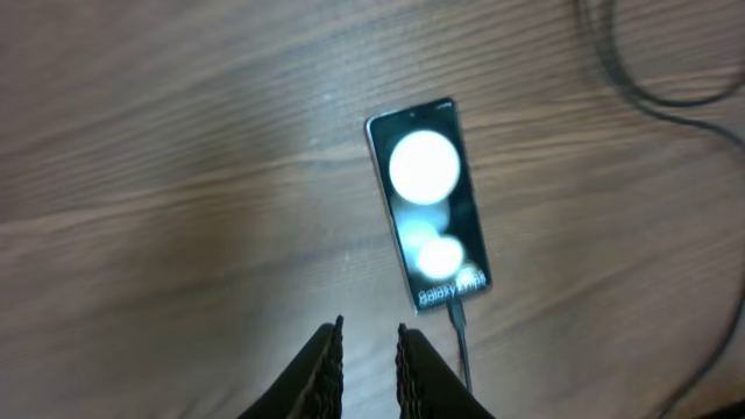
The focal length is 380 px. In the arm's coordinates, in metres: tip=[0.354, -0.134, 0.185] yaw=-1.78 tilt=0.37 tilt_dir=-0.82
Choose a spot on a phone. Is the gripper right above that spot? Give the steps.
Phone: pixel (414, 137)
Where the gripper would land: (314, 215)
Offset right in the picture ≈ 0.073 m
Offset up in the picture ≈ 0.059 m
Picture right, in the arm's axes = (cos(yaw), sin(yaw)) = (cos(-1.78), sin(-1.78)) = (-0.208, -0.978)
Picture up, in the arm's axes = (-sin(yaw), cos(yaw)) = (0.978, -0.208)
Move = offset right × picture right + offset up × picture up = 0.073 × (-0.208, -0.978) + 0.059 × (0.978, -0.208) = (0.043, -0.084) m
Target = tip + move = (0.354, -0.134) + (0.043, -0.084) = (0.397, -0.218) m
Length of the move = √(0.043² + (-0.084)²) = 0.094 m
Lined up (within 0.02 m)? 0.094 ≥ 0.02, so no
